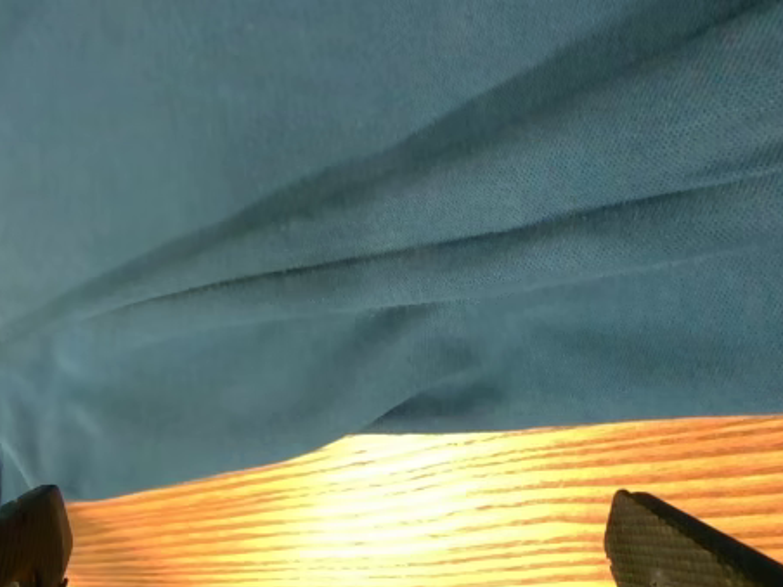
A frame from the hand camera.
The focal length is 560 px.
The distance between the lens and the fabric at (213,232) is 25 centimetres.
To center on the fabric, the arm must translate left.
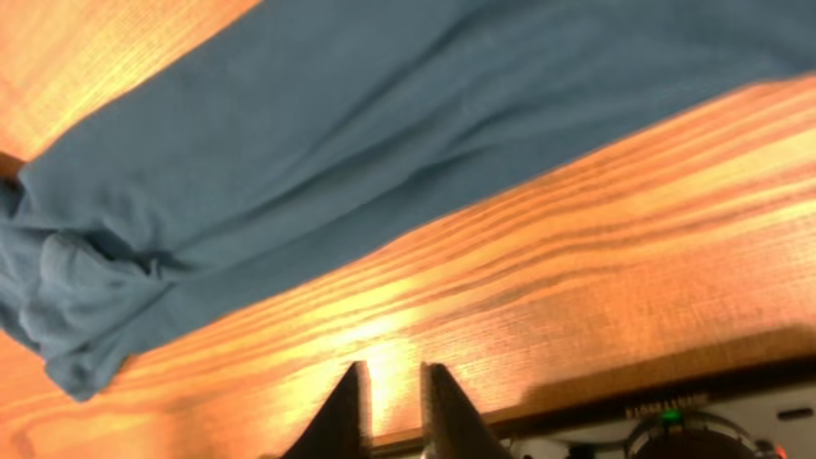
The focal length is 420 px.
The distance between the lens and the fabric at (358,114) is 27 centimetres.
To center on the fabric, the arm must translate left.
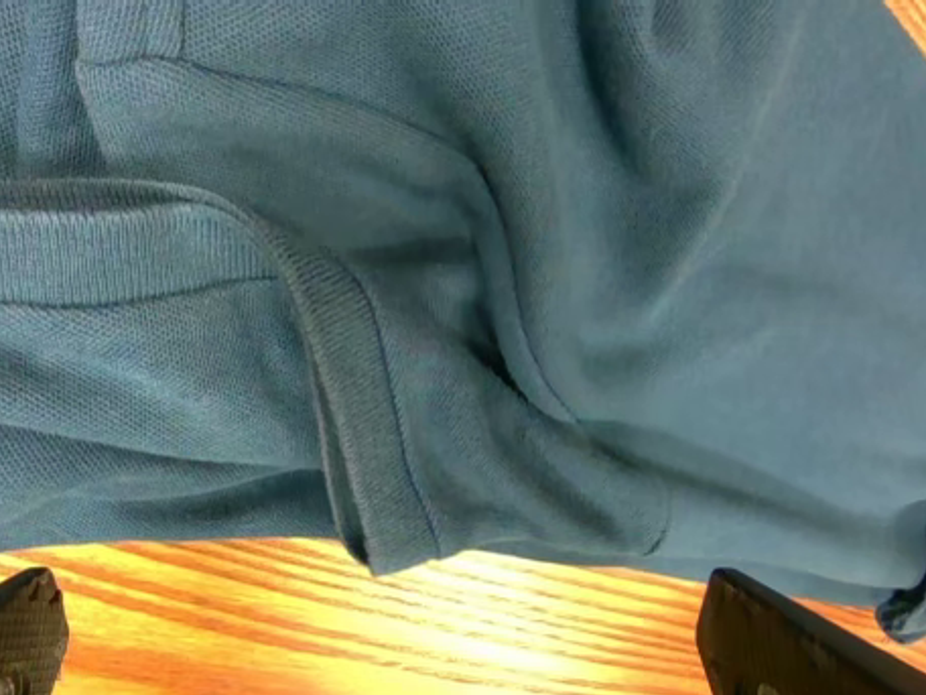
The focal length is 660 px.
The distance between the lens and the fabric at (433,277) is 18 centimetres.
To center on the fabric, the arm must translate right.
